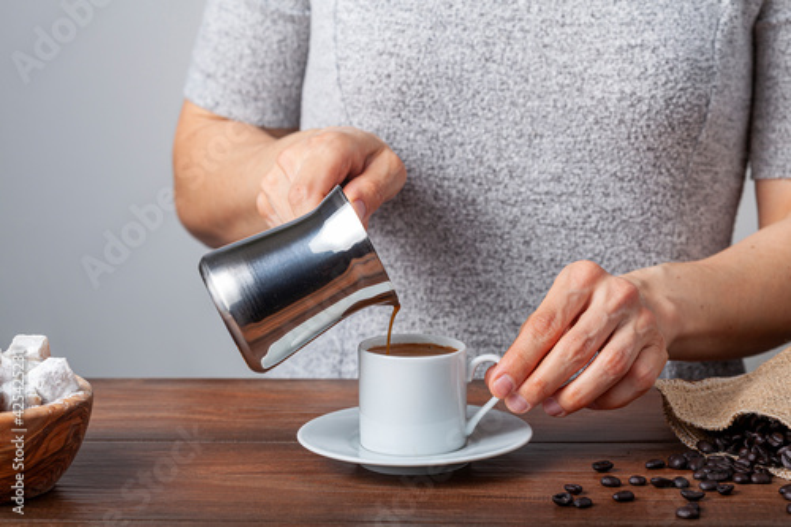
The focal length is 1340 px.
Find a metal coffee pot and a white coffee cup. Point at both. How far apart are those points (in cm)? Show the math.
Metal coffee pot: at (295, 280), depth ≈ 66.9 cm
White coffee cup: at (416, 398), depth ≈ 71.1 cm
Gap across the image ≈ 8.8 cm
Depth gap = 71.1 - 66.9 = 4.2 cm
Distance = sqrt(gap across the image^2 + depth gap^2) = sqrt(8.8^2 + 4.2^2) = 9.8 cm
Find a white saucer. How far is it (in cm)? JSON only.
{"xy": [350, 450], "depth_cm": 71.3}
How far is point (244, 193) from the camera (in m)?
0.945
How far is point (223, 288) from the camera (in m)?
0.663
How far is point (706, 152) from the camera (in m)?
0.952
